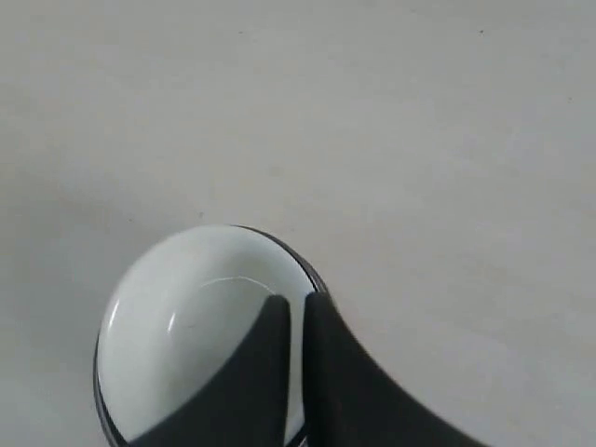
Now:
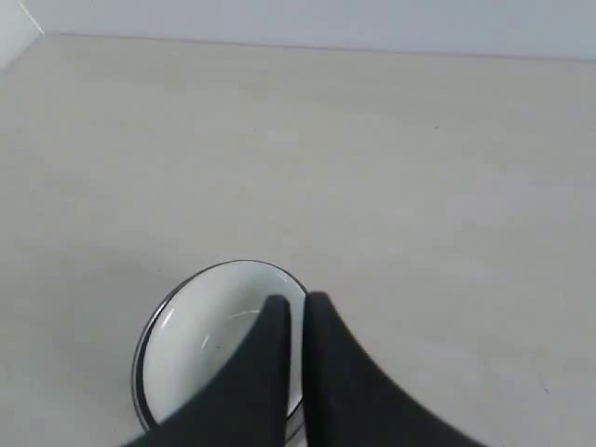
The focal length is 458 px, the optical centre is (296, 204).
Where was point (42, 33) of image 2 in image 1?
out of view
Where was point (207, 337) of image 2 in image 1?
[179, 314]
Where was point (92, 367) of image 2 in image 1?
[51, 323]
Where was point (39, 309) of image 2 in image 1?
out of view
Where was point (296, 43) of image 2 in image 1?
out of view
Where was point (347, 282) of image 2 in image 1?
[355, 238]
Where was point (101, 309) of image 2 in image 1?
[59, 252]
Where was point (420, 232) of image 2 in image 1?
[452, 175]
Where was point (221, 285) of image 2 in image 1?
[193, 252]
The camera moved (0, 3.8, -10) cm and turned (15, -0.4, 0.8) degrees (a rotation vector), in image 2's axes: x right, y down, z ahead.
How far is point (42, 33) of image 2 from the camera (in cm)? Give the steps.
In image 1: out of view, so can't triangulate
Depth by eye: about 90.6 cm
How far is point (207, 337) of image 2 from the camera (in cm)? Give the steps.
In image 1: (179, 314)
Lens distortion: small
Without the rotation = (179, 314) rotated by (-15, 0.4, -0.8) degrees = (173, 454)
Disparity in y = 454 - 337 = 117 px
Pixels from centre = 454 - 204 = 250 px
Depth = (focal length * move down - pixels from centre * move ahead) / disparity = (458 * 3.8 - 250 * (-10)) / 117 = (1740.4 - (-2500)) / 117 = 4240.4 / 117 = 36.2 cm
